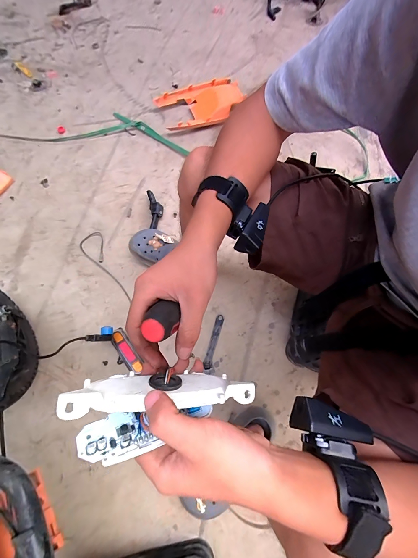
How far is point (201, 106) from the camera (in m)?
1.10
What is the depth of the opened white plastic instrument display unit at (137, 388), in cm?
21.9
